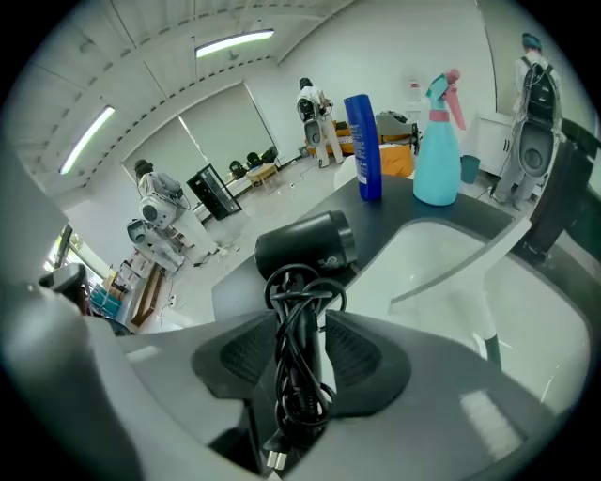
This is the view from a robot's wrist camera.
What depth does the camera see the blue bottle at pixel x=362, y=146 at?
Answer:
0.18 m.
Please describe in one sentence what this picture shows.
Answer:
A wide-angle view shows a gripper at a black hair dryer with a bundled cord, near bottles and a white basin, in a bright room where several people are working with equipment.
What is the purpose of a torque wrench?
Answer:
A torque wrench is used to tighten a fastener to a specified torque.
What depth does the camera see the black hair dryer at pixel x=305, y=246 at?
Answer:
0.15 m.
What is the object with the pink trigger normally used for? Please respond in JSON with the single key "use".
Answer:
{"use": "spraying liquid"}
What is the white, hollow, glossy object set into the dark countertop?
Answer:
A sink basin
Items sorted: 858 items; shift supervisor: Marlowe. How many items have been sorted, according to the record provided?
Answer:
858 items
Compute the depth of the point at x=289, y=222 in camera coordinates.
Answer:
1.81 m.
